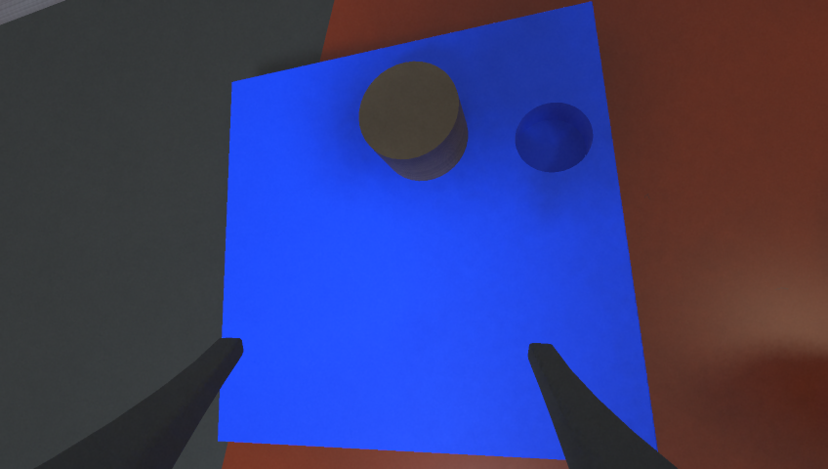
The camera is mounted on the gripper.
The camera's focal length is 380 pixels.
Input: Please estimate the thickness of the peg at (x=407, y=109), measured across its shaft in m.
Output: 0.048
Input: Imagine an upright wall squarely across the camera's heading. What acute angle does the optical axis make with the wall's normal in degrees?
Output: 72
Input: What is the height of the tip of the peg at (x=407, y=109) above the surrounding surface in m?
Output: 0.033
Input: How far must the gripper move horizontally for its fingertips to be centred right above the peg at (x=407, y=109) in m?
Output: 0.101
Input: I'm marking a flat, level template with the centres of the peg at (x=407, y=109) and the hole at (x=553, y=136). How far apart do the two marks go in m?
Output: 0.066
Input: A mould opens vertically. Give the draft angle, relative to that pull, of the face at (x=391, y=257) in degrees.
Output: 90
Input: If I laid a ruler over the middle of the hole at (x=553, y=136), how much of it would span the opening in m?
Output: 0.036
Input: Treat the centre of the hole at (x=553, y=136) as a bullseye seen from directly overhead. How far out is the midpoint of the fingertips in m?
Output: 0.112
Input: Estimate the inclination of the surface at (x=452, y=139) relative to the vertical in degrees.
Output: 0
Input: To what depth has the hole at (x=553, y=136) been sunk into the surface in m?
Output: 0.019
